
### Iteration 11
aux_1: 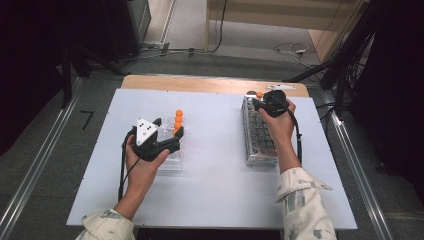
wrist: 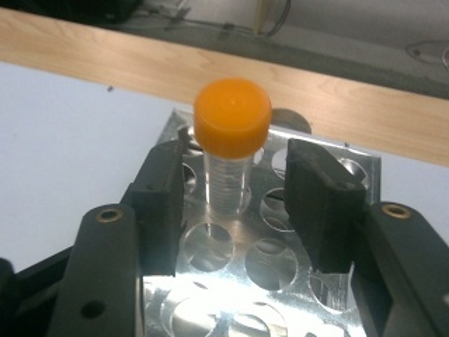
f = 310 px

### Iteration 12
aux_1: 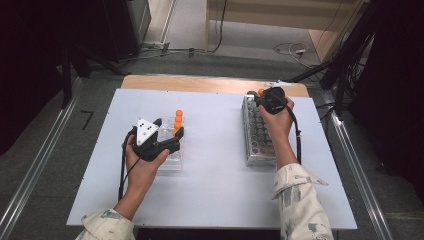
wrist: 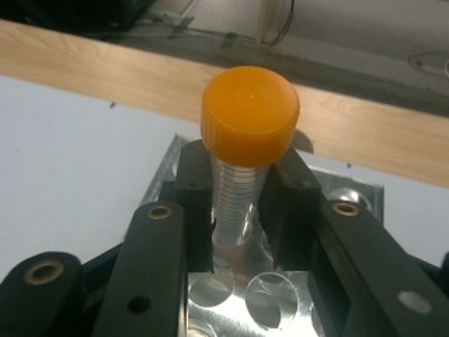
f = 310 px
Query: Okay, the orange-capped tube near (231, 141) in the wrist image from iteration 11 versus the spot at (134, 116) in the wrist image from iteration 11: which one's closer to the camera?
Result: the orange-capped tube near (231, 141) in the wrist image from iteration 11
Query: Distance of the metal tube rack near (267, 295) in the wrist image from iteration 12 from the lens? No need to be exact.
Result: approx. 11 centimeters
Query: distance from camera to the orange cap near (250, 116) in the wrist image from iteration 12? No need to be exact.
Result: approx. 6 centimeters
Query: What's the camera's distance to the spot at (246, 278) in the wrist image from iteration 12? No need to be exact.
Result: approx. 11 centimeters
